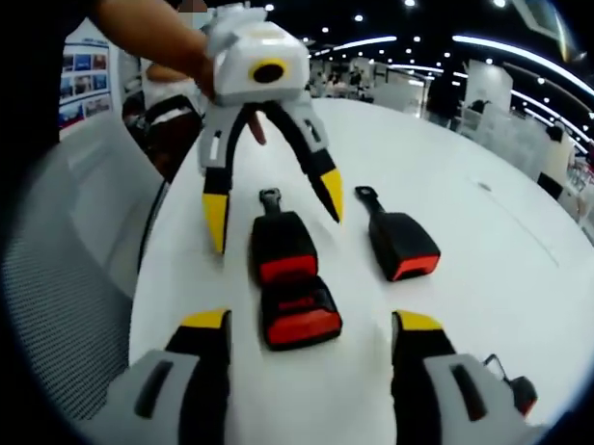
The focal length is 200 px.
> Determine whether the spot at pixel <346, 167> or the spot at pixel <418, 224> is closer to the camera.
The spot at pixel <418, 224> is in front.
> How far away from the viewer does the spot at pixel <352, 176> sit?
The depth is 31.0 cm.
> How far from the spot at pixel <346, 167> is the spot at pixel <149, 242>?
It's about 32.6 cm.
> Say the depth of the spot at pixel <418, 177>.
31.3 cm or so.
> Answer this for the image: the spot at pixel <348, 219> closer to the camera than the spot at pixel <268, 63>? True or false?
False.
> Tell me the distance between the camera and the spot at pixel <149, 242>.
The depth is 20.8 cm.
